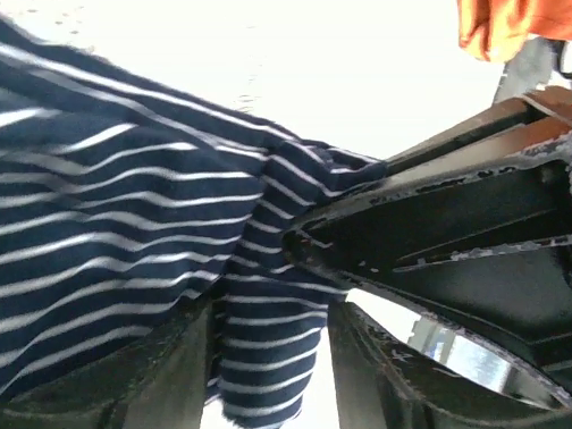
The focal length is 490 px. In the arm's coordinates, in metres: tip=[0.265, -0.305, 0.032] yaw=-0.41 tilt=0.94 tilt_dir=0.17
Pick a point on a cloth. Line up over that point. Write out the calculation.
Cloth: pixel (32, 195)
Going straight down, the gripper lands at: (259, 309)
Gap right in the picture: about -0.057 m
Gap up in the picture: about 0.047 m
Picture right, in the arm's axes = (cos(yaw), sin(yaw)) = (cos(-0.41), sin(-0.41)) = (0.917, -0.399)
Picture up, in the arm's axes = (-sin(yaw), cos(yaw)) = (0.399, 0.917)
Move = gap right * picture right + gap up * picture up = -0.057 * (0.917, -0.399) + 0.047 * (0.399, 0.917) = (-0.034, 0.066) m
New position = tip + move = (0.265, -0.305) + (-0.034, 0.066) = (0.231, -0.239) m
Distance to move = sqrt((-0.034)^2 + 0.066^2) = 0.074 m
Lined up to begin with (within 0.02 m)? 0.074 >= 0.02, so no
